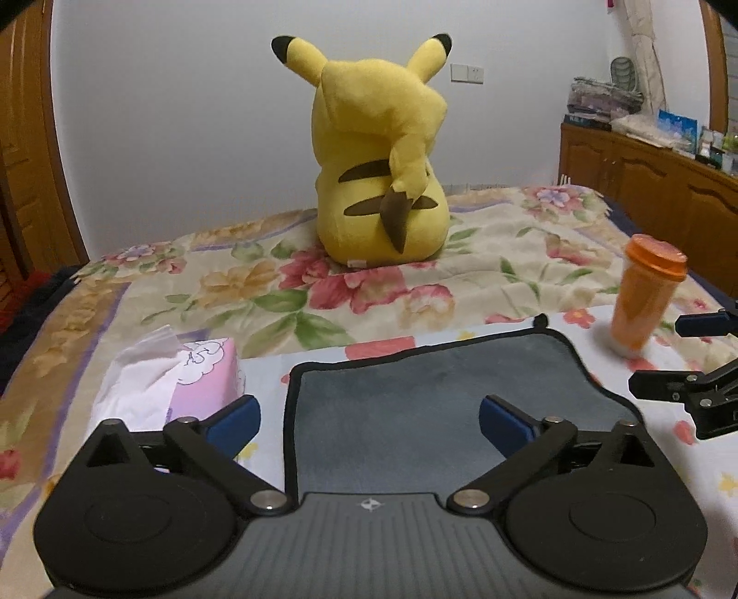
1. Give a pixel on the large yellow plush toy, and its distance along the optical axis in millimeters. It may not be in the frame, in which case answer null.
(383, 161), 481 millimetres
2. Which of the two, point (395, 431) or point (561, 196), is further from the camera?
point (561, 196)
3. Need the closer of point (512, 402) and point (190, 176) to the camera.
point (512, 402)
4. At which pixel can you see the pink tissue box, and how far away, in millimeters? It may not be in the frame, in which case answer null.
(199, 383), 242 millimetres
